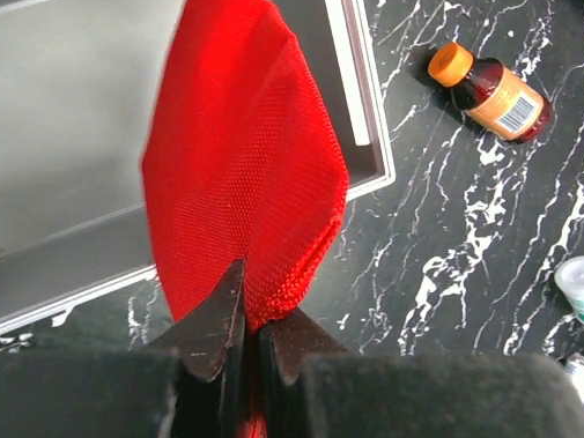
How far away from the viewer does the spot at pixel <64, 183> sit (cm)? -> 30.1 cm
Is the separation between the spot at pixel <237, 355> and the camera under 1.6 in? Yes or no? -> No
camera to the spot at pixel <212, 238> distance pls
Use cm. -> 15.1 cm
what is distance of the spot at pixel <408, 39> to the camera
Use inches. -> 13.9 in
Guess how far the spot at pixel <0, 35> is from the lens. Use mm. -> 263 mm
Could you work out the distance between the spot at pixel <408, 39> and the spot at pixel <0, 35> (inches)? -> 11.3 in
